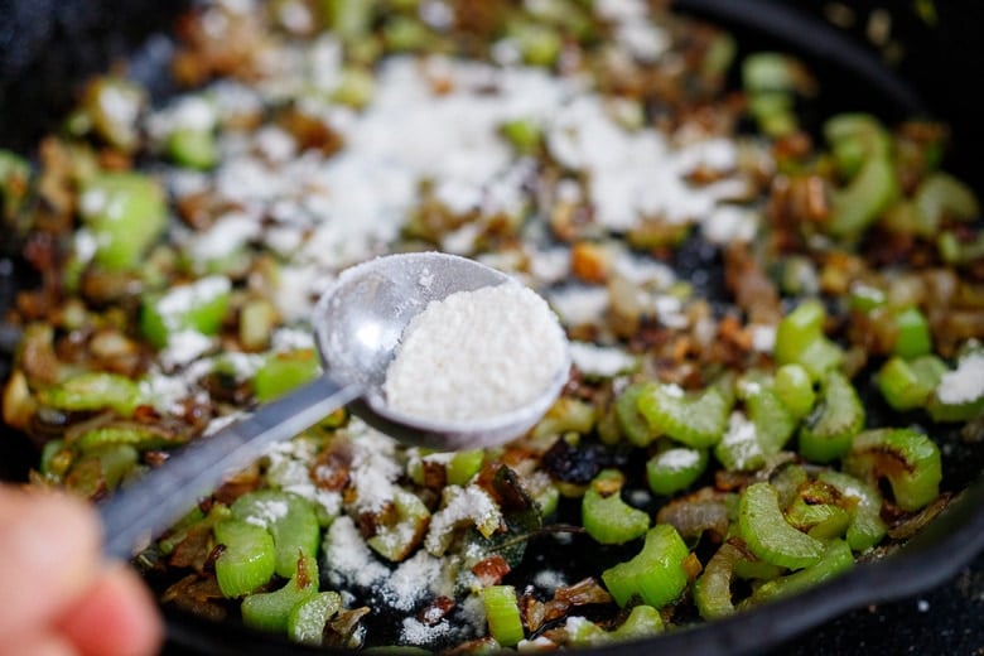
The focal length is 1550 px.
Prompt: Could you tell me how far apart the metal spoon at (346,381) and the spoon handle at (210,464) really are? No need to be exact.
Response: 4 cm

Prompt: I'm trying to figure out if the spoon handle or the white flour at (476,355) is closer to the camera. Which?
Response: the spoon handle

Prompt: Report the longest visible dimension of the white flour at (476,355). No need to be exact.
Response: 3 cm

